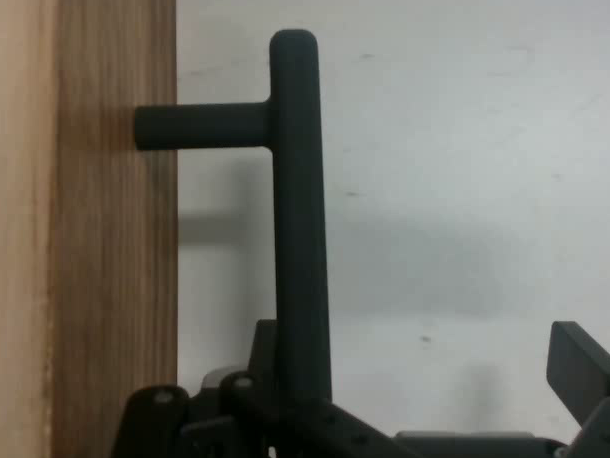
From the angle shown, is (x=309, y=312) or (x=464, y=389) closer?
(x=309, y=312)

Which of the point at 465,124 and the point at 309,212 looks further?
the point at 465,124

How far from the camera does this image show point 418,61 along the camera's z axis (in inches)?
10.25

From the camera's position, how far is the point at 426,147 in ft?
0.834

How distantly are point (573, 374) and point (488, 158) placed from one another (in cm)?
11.6

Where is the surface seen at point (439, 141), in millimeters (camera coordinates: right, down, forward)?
(57, -37, 254)

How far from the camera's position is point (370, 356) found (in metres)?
0.241

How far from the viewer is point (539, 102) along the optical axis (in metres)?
0.254

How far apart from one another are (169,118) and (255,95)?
0.098 metres

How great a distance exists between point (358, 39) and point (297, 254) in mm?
146

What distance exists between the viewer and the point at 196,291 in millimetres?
250

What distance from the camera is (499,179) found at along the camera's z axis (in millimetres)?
250

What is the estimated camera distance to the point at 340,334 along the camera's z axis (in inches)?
9.59

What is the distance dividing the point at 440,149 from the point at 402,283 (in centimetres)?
5.9

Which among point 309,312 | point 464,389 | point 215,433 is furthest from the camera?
point 464,389

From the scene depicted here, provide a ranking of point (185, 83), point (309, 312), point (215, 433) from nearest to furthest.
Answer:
point (215, 433), point (309, 312), point (185, 83)

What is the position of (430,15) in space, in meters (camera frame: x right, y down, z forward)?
(0.054, -0.093, 0.263)

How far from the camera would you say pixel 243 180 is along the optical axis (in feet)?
0.841

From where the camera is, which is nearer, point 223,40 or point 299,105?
point 299,105

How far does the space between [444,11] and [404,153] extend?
66mm

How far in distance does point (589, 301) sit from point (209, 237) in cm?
15.5

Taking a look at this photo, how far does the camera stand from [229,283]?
24.9 centimetres

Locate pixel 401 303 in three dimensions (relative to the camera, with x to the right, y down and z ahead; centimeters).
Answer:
(3.9, 3.0, 24.4)
